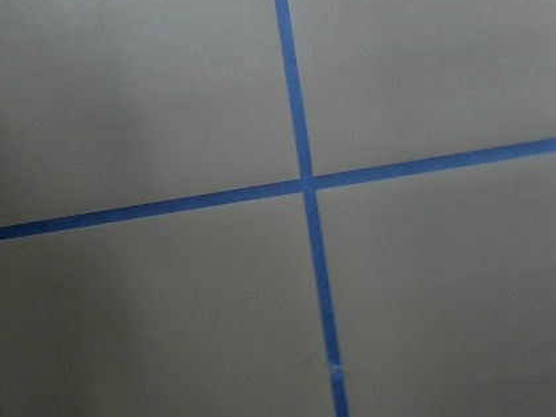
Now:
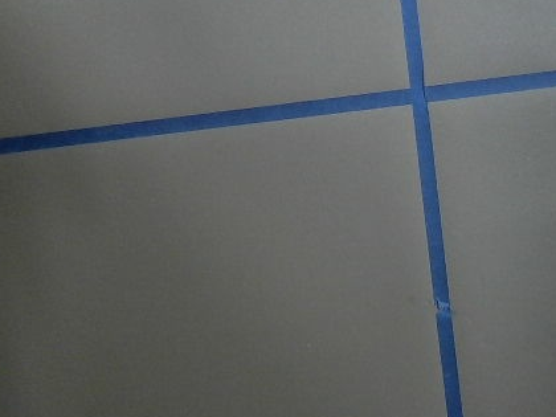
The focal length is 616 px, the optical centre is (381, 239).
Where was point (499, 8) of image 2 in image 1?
[374, 107]
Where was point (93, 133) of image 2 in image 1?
[44, 225]
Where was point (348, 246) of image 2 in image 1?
[252, 316]
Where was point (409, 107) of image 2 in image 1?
[300, 195]
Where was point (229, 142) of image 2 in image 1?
[152, 229]
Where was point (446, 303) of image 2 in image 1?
[338, 366]
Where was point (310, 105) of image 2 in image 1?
[217, 196]
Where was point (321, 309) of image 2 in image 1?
[230, 371]
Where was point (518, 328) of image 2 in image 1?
[402, 388]
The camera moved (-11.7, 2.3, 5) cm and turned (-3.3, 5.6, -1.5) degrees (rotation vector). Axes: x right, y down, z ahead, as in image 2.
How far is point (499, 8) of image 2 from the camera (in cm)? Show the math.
In image 1: (374, 107)
Lens distortion: small
Corrected for the turn = (374, 107) rotated by (3.3, -5.6, 1.5) degrees = (317, 68)
Shift in x = 317 - 499 = -182 px
Pixels from centre = 317 - 381 = -64 px
Depth = (focal length * move right - pixels from centre * move ahead) / shift = (616 * (-11.7) - (-64) * 5) / (-182) = (-7207.2 - (-320)) / (-182) = -6887.2 / (-182) = 37.8 cm
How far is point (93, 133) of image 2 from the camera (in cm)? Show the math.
In image 1: (44, 225)
Lens distortion: small
Corrected for the turn = (44, 225) rotated by (3.3, -5.6, 1.5) degrees = (-39, 177)
Shift in x = -39 - 93 = -132 px
Pixels from centre = -39 - 381 = -420 px
Depth = (focal length * move right - pixels from centre * move ahead) / shift = (616 * (-11.7) - (-420) * 5) / (-132) = (-7207.2 - (-2100)) / (-132) = -5107.2 / (-132) = 38.7 cm
